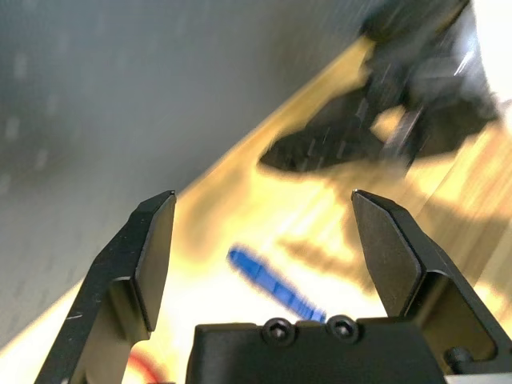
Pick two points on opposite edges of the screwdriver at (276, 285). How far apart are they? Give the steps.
Real span ≈ 1.6 cm
Edge pixels: (269, 294), (283, 278)
Apparent span = √((283 − 269)² + (294 − 278)²) = 21 px
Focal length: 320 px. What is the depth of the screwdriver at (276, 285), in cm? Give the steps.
Depth = focal length × real span ÷ apparent span = 320 × 1.6 ÷ 21 = 24.4 cm
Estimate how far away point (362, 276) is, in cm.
23.4
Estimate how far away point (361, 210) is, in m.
0.12
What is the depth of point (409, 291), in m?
0.09
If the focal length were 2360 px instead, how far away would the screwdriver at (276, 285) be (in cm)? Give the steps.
Depth = focal length × real span ÷ apparent span = 2360 × 1.6 ÷ 21 = 179.8 cm
